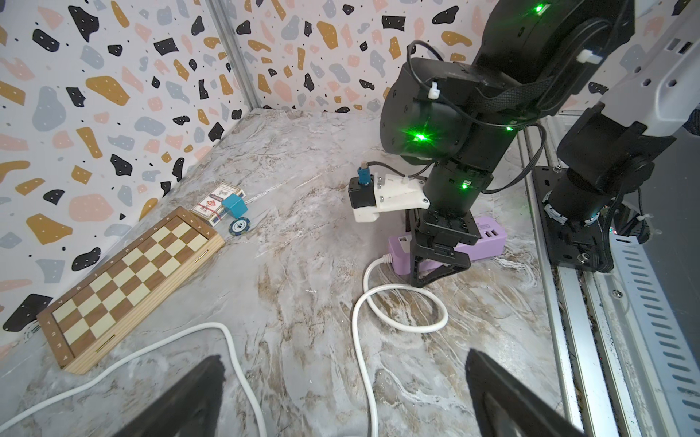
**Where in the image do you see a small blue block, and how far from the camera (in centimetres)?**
(234, 206), 45.6 cm

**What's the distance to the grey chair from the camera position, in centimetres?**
grey chair not found

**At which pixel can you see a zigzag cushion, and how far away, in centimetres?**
not in frame

